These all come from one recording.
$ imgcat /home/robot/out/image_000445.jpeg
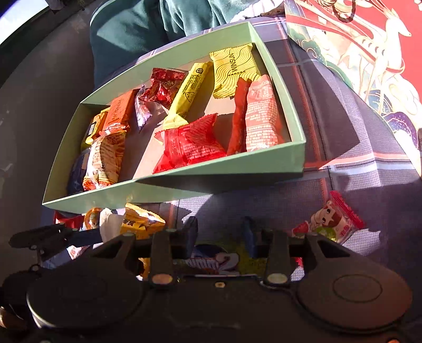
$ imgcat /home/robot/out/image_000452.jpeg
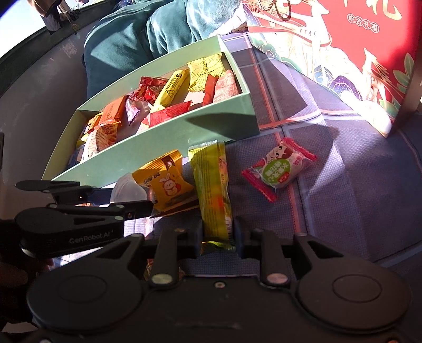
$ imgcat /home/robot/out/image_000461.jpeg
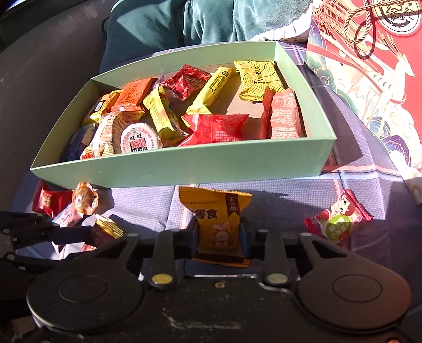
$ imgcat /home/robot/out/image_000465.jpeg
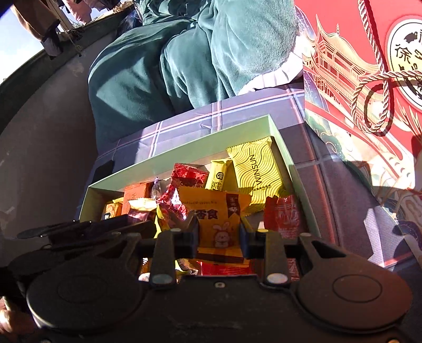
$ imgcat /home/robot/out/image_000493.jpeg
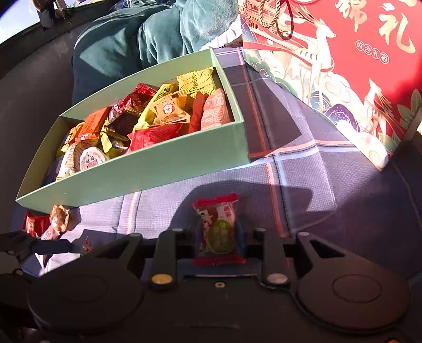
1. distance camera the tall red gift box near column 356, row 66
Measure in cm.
approx. 13.9 cm
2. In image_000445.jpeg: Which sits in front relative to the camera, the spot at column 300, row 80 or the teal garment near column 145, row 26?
the spot at column 300, row 80
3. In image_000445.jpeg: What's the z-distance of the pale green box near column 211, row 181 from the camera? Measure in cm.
approx. 16.7 cm
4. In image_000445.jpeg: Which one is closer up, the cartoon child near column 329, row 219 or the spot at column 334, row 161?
the cartoon child near column 329, row 219
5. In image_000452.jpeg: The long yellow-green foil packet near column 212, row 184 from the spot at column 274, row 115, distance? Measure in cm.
approx. 13.8 cm
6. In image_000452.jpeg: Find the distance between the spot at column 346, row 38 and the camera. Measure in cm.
approx. 14.0 cm
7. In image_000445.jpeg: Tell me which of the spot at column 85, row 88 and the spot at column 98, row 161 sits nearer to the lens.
the spot at column 98, row 161
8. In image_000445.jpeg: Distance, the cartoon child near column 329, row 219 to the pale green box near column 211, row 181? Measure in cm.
approx. 10.3 cm
